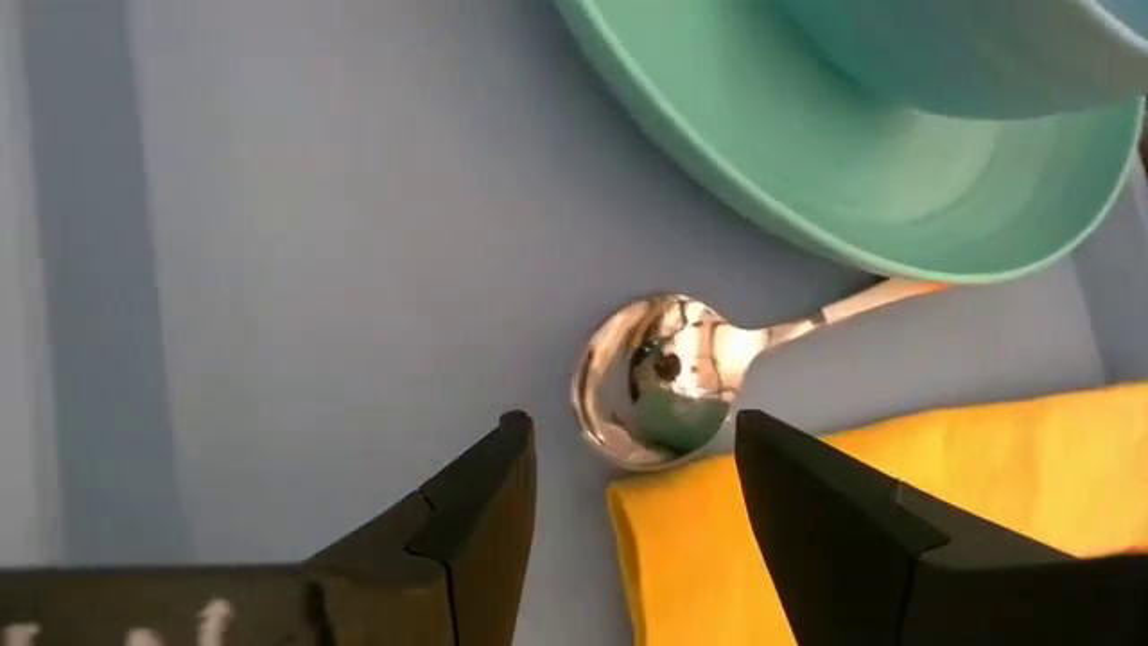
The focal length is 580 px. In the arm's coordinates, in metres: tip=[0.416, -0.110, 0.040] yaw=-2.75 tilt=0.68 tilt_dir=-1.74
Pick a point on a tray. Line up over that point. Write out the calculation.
Tray: pixel (271, 270)
Where the gripper would land: (555, 437)
Error right in the image: about -0.068 m
Error up in the image: about 0.035 m
Image right, in the arm's axes = (cos(yaw), sin(yaw)) = (cos(-2.75), sin(-2.75)) = (-0.924, -0.382)
Image up, in the arm's axes = (-sin(yaw), cos(yaw)) = (0.382, -0.924)
Move = error right * image right + error up * image up = -0.068 * (-0.924, -0.382) + 0.035 * (0.382, -0.924) = (0.076, -0.006) m
Target = tip + move = (0.416, -0.110) + (0.076, -0.006) = (0.492, -0.116) m
Distance to move = sqrt(0.076^2 + (-0.006)^2) = 0.076 m
Lined up to begin with (within 0.02 m)? 0.076 >= 0.02, so no
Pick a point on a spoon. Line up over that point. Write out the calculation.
Spoon: pixel (662, 375)
Where the gripper would land: (555, 437)
Error right in the image: about 0.022 m
Error up in the image: about 0.015 m
Image right, in the arm's axes = (cos(yaw), sin(yaw)) = (cos(-2.75), sin(-2.75)) = (-0.924, -0.382)
Image up, in the arm's axes = (-sin(yaw), cos(yaw)) = (0.382, -0.924)
Move = error right * image right + error up * image up = 0.022 * (-0.924, -0.382) + 0.015 * (0.382, -0.924) = (-0.015, -0.022) m
Target = tip + move = (0.416, -0.110) + (-0.015, -0.022) = (0.401, -0.132) m
Distance to move = sqrt((-0.015)^2 + (-0.022)^2) = 0.027 m
Lined up to begin with (within 0.02 m)? 0.027 >= 0.02, so no
